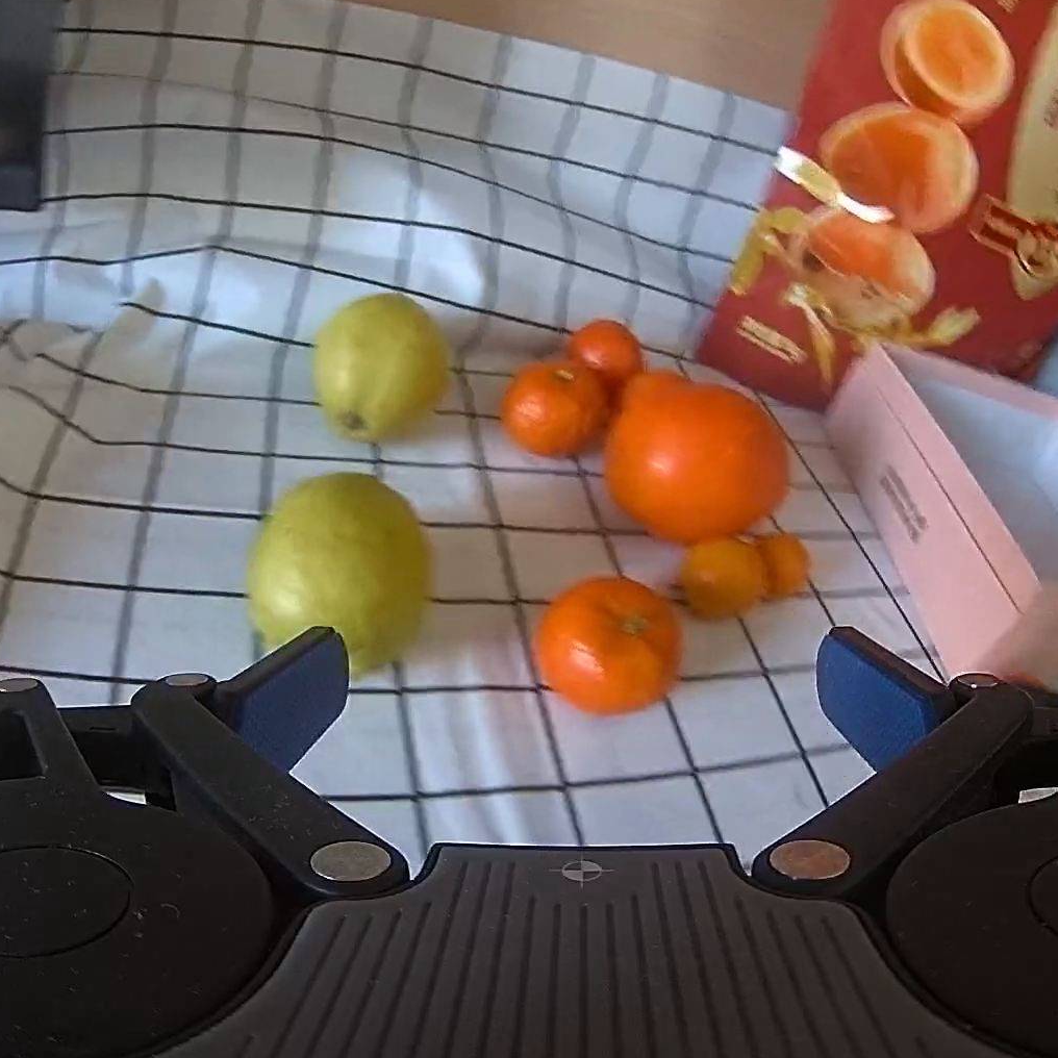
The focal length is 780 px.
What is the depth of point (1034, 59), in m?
0.35
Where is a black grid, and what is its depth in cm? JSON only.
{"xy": [24, 438], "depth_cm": 25.0}
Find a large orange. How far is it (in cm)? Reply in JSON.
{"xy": [695, 457], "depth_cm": 30.0}
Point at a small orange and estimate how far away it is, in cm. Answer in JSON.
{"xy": [556, 405], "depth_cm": 34.3}
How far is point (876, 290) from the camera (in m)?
0.42
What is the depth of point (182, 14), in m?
0.33
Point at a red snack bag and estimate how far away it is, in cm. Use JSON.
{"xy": [990, 104], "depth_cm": 36.0}
